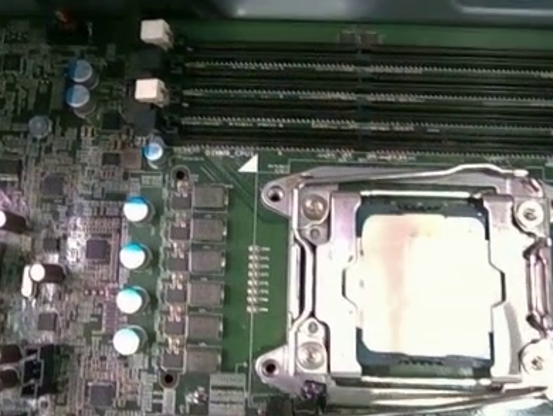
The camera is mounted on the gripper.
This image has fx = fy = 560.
* **distance from camera to the green motherboard at (217, 111):** 19.1 cm
* **the socket at (420, 281) z distance from camera:** 17.8 cm
* **point (109, 75) depth from viewpoint:** 19.5 cm
* **range to point (285, 352):** 17.9 cm
* **direct distance the socket at (420, 281)–point (119, 406):** 10.3 cm
* **point (353, 392) distance from lens:** 17.8 cm
* **sensor-to-point (119, 406) distance:** 17.7 cm
